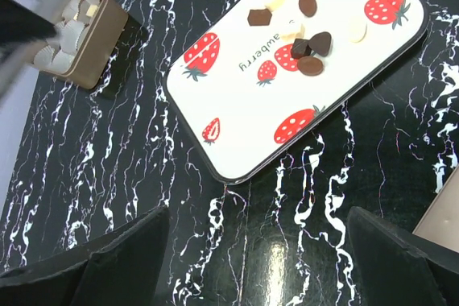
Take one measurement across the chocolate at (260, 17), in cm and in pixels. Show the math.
Real size ≈ 3.7 cm
Endpoints: (247, 18), (270, 17)
Size in the image = √((270 − 247)² + (18 − 17)²) = 23 px
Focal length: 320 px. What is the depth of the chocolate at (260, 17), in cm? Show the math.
Depth = focal length × real size / size in the image = 320 × 3.7 / 23 = 51.5 cm
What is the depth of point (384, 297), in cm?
10.6
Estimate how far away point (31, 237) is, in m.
0.609
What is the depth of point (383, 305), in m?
0.107
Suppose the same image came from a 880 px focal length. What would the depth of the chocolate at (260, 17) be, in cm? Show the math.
Depth = focal length × real size / size in the image = 880 × 3.7 / 23 = 141.6 cm
